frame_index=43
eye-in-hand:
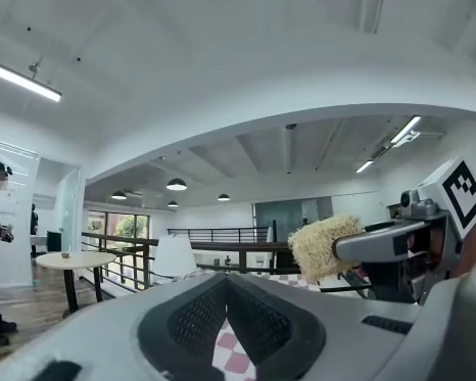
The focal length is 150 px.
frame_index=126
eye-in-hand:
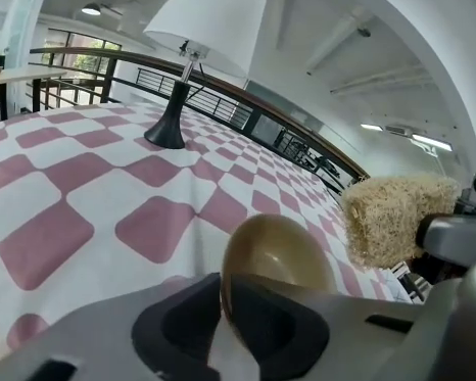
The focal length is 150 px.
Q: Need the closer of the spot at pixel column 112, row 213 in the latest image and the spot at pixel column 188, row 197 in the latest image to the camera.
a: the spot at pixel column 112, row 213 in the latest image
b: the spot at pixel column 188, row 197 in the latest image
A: a
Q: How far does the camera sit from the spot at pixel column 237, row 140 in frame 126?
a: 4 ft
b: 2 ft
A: b
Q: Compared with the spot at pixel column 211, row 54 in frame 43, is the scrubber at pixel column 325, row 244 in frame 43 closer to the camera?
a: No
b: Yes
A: b
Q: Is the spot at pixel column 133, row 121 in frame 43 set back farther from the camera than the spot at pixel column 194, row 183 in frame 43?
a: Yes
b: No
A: b
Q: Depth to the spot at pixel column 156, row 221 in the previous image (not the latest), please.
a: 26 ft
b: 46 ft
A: a
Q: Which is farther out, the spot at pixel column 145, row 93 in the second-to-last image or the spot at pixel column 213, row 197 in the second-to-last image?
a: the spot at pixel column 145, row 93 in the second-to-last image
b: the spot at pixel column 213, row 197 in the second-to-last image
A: b
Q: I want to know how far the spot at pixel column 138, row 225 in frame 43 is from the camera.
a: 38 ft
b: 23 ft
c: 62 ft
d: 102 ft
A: b
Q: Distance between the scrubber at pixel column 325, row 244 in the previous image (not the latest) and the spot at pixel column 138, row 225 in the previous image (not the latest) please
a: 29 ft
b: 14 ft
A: a
